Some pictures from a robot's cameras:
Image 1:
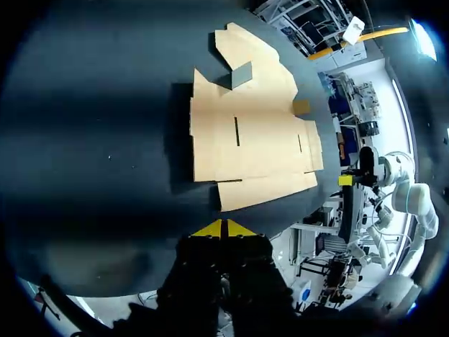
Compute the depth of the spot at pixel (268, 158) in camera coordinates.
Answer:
9.6 in
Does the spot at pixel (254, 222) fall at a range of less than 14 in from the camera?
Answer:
Yes
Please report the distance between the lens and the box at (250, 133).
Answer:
8.8 in
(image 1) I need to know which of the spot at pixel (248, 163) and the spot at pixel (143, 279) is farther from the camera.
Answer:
The spot at pixel (248, 163)
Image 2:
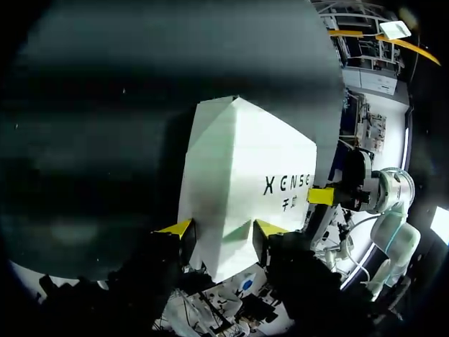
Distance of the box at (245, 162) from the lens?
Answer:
3.8 in
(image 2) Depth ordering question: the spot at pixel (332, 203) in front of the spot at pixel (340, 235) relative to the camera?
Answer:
Yes
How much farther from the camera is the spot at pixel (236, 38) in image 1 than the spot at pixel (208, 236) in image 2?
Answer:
5.4 in
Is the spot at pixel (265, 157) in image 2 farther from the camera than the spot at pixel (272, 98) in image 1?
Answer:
No
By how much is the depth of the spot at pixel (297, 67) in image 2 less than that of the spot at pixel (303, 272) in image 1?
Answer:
63.5 in
